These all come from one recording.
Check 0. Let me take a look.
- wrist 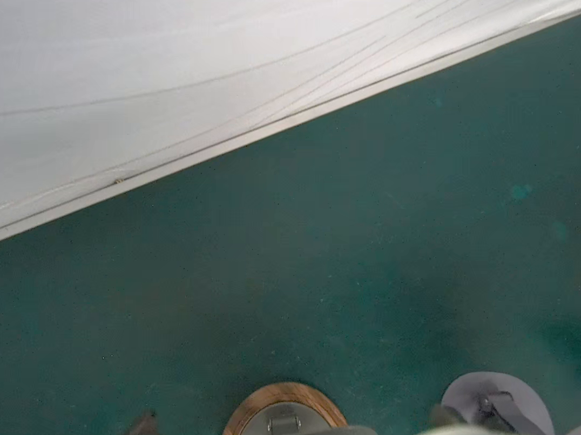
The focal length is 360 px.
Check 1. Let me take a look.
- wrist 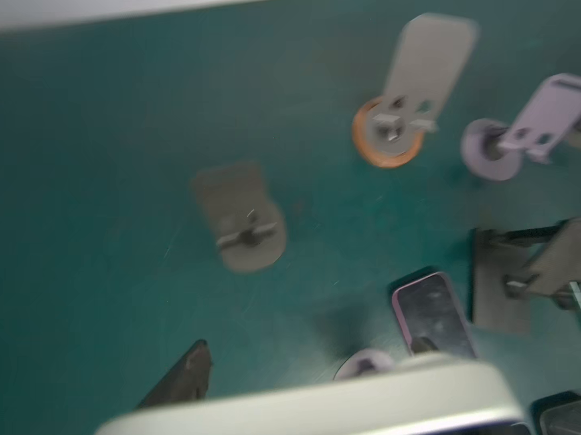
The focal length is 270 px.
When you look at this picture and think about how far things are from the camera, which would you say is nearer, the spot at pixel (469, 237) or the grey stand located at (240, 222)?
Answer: the grey stand located at (240, 222)
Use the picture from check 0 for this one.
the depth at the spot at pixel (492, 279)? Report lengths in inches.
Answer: about 11.4 inches
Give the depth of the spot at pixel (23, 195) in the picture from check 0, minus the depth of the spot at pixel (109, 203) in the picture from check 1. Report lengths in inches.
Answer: -2.1 inches
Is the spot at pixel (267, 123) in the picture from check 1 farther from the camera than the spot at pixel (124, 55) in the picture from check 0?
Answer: yep
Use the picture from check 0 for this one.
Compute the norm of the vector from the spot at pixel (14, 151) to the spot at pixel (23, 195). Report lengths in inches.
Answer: about 1.8 inches
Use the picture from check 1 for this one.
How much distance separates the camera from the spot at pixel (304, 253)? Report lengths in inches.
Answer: about 12.9 inches
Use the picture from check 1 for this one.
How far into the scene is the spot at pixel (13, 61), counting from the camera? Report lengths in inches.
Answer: about 14.4 inches
